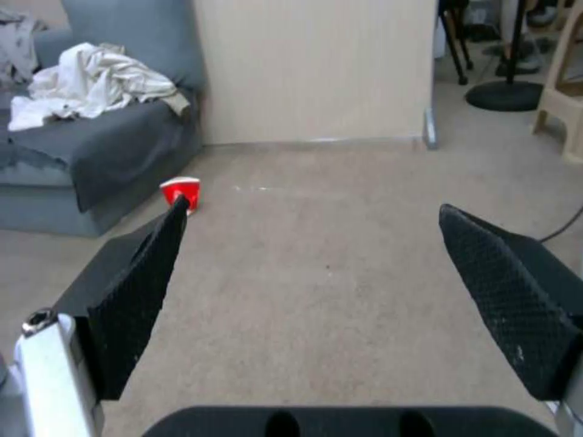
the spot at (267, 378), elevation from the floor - 0.0 cm
